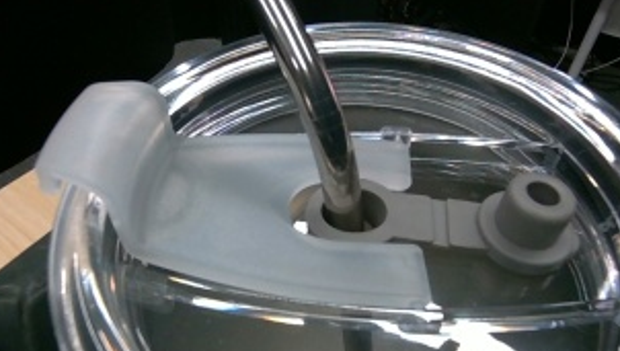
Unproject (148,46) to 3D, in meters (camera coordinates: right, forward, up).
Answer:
(-0.545, 1.516, 0.437)

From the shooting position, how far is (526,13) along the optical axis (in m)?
1.59

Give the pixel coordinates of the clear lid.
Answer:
(534, 124)

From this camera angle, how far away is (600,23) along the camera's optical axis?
61.21 inches

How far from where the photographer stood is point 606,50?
1.75 m

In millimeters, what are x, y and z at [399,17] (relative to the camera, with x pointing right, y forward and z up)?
(381, 1912, 673)

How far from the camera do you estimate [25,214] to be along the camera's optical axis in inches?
18.85

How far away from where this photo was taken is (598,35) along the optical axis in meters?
1.75

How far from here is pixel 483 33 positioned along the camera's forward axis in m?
1.76

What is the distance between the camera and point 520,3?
1.60 m

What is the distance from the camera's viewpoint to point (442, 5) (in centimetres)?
186.9

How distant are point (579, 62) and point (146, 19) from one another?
154.5cm

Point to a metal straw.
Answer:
(308,72)
